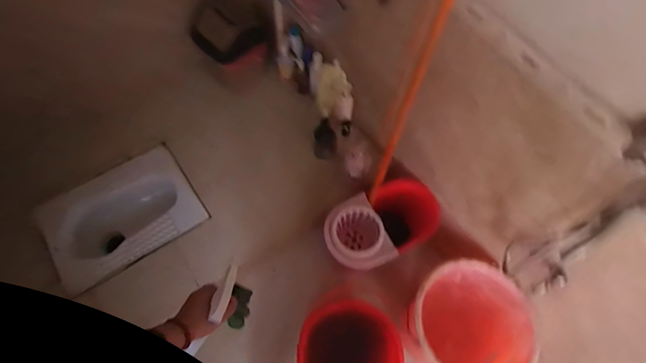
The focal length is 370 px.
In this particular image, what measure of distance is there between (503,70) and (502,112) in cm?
11.0

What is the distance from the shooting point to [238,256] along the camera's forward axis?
1393mm

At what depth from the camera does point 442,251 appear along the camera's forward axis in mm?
1161

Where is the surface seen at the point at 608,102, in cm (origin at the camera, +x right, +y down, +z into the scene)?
(47.9, -13.3, 61.6)

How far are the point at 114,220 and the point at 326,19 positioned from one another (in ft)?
3.455

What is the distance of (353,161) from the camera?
4.076 ft

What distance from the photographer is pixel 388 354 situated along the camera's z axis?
109.3 cm

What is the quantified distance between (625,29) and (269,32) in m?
1.077

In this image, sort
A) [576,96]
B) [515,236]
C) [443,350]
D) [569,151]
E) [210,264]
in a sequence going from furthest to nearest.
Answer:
[210,264] > [443,350] > [515,236] > [569,151] > [576,96]

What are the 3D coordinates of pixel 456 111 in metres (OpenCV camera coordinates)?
(0.343, -0.180, 0.945)

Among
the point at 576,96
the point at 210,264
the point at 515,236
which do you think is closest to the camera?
the point at 576,96

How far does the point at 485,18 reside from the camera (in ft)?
2.396

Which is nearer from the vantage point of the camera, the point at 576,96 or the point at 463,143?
the point at 576,96

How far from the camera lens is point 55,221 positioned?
4.237 ft

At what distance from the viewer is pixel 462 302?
1.102 meters

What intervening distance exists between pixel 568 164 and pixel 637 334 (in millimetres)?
496

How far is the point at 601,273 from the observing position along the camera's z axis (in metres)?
0.888

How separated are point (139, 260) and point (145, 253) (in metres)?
0.027

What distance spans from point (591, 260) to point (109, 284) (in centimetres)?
141.1

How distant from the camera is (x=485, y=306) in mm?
1082

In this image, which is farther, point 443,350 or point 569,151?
point 443,350

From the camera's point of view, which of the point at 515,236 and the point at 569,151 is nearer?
the point at 569,151

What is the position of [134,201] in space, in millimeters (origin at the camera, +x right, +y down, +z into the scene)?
(-716, 77, 1391)
